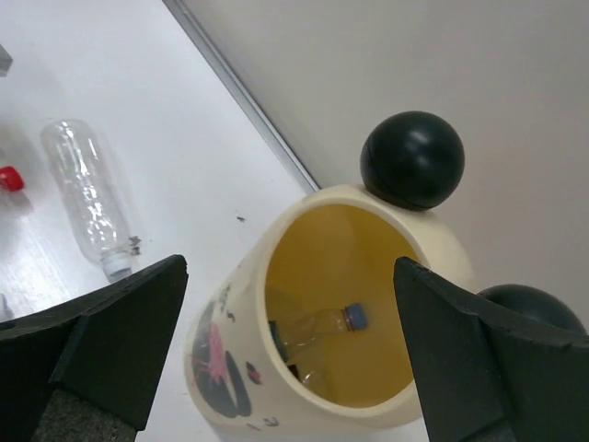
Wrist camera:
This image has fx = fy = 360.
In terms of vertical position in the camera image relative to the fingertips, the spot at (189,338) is further down.
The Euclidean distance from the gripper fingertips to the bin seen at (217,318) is 232 mm.
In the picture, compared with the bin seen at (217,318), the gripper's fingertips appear higher.
